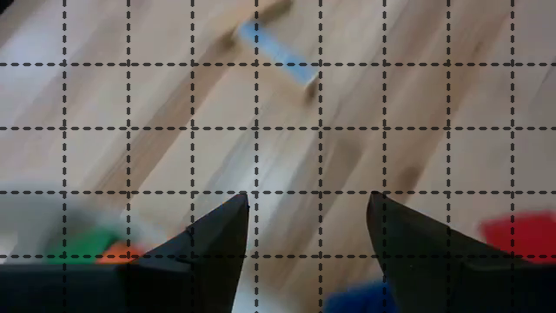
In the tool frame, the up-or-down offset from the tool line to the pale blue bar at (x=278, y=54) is 2.3 in up.
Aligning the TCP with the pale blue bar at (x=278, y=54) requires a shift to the left.
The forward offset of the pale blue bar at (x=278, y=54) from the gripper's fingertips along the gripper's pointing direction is 5.0 in.
